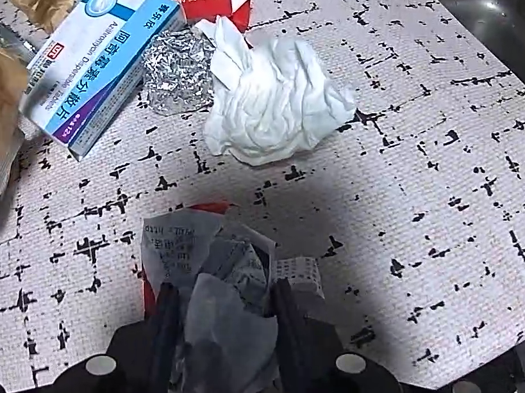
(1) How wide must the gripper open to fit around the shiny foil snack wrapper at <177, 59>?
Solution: 34 mm
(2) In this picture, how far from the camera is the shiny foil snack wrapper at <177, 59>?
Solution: 201 mm
